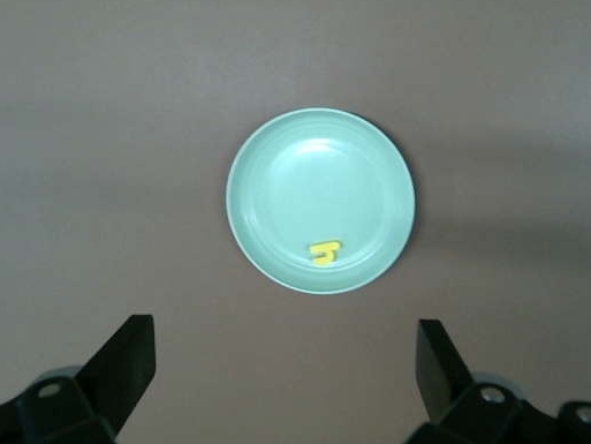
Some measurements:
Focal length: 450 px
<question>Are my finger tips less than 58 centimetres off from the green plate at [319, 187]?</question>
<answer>yes</answer>
